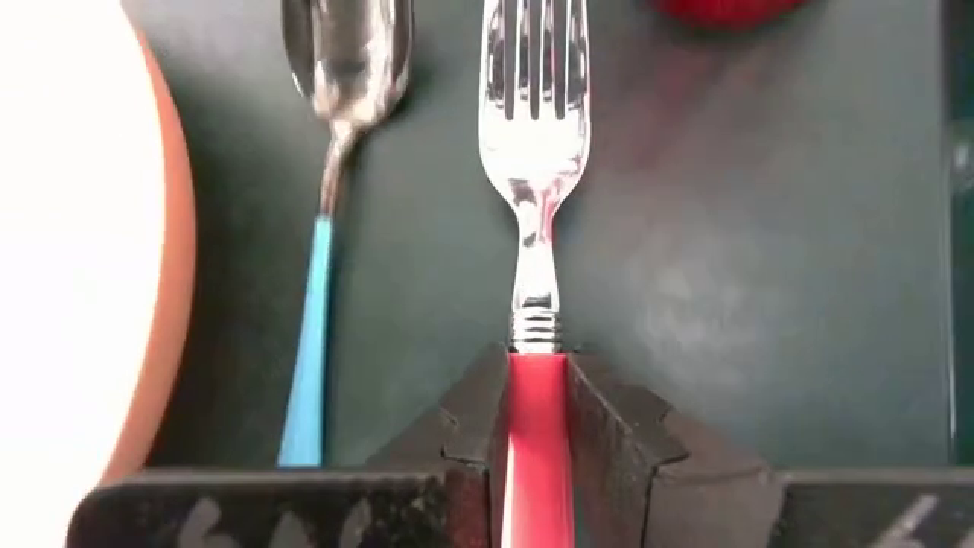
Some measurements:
From the camera's point of view, which way should the gripper move to reach the blue-handled spoon at 314,305, left or right?
left
If the picture loses rows of pixels from its bottom, does the pink-handled fork at 533,92 outlast the blue-handled spoon at 314,305?
yes
In the camera's view, which way would the pink-handled fork at 533,92 need to slide to line up with the blue-handled spoon at 314,305: right or left?
left
